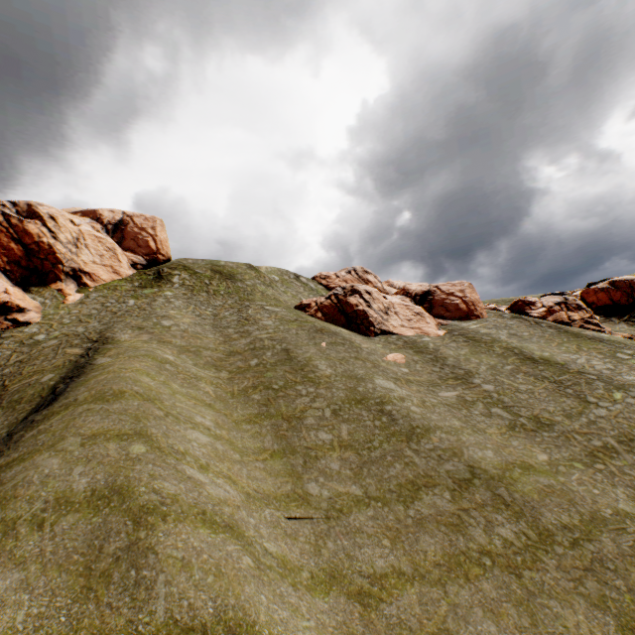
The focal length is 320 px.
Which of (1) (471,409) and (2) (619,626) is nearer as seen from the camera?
(2) (619,626)

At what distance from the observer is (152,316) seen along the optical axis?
107 ft

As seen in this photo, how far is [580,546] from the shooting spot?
12.9 meters

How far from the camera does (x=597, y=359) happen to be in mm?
28453

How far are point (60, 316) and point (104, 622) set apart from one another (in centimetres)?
3334

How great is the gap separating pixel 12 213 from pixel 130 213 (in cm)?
1526

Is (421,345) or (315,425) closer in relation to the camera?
(315,425)

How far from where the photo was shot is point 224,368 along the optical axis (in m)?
25.4

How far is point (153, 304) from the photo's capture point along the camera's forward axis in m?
36.6

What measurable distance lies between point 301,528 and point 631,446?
1997 cm

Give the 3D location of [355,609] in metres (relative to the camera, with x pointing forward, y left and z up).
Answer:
(10.20, -1.23, -9.38)

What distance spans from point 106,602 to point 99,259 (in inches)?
1749

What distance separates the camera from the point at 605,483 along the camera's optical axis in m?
16.2

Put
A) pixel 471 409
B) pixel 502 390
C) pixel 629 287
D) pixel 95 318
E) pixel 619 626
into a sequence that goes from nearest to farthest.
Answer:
pixel 619 626, pixel 471 409, pixel 502 390, pixel 95 318, pixel 629 287

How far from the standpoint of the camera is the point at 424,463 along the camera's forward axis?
16641mm

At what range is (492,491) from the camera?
15180 millimetres

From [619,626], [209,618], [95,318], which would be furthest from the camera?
[95,318]

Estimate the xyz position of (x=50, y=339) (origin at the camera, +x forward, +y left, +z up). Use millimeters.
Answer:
(27359, 23042, -1924)

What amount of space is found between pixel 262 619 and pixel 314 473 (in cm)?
781

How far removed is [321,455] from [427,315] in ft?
92.0

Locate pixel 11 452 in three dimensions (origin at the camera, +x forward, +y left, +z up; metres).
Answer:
(12.28, 11.84, -5.24)

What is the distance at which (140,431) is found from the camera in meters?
13.0

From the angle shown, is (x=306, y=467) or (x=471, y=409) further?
(x=471, y=409)
